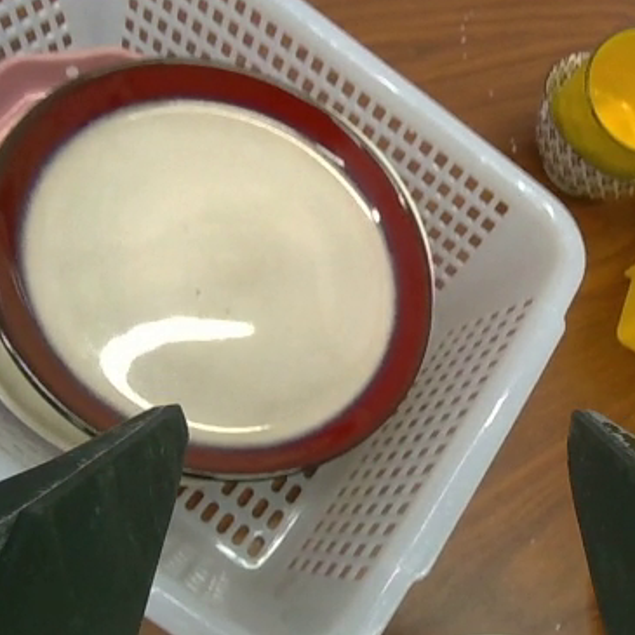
Sorting detections by x ascending, would the yellow mug come before or after an object sitting exactly at the image centre?
a: after
b: before
Answer: a
To reach the yellow mug from the image centre, should the gripper move towards or away from the image's left edge?
a: away from
b: towards
Answer: a
To tow the dark red-rimmed bowl at <84, 100> closer to the centre of the photo, which side of it should the rope be tied to, right or left?
a: right
b: left
Answer: a
